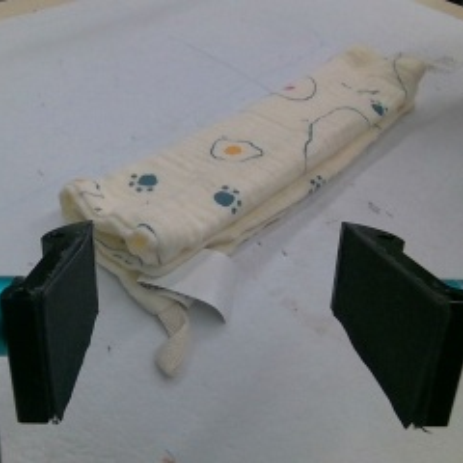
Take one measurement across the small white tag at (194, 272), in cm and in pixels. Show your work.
Real span ≈ 2.8 cm
Endpoints: (182, 301), (204, 249)
Span in the image = sqrt((204 - 182)^2 + (301 - 249)^2) = 56 px
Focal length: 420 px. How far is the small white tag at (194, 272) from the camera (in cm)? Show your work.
Distance from the camera = focal length * real span / span in the image = 420 * 2.8 / 56 = 21.0 cm
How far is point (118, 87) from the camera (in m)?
0.317
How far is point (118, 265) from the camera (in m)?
0.200
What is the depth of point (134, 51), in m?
0.357
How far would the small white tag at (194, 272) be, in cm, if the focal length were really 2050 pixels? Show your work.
Distance from the camera = focal length * real span / span in the image = 2050 * 2.8 / 56 = 102.5 cm
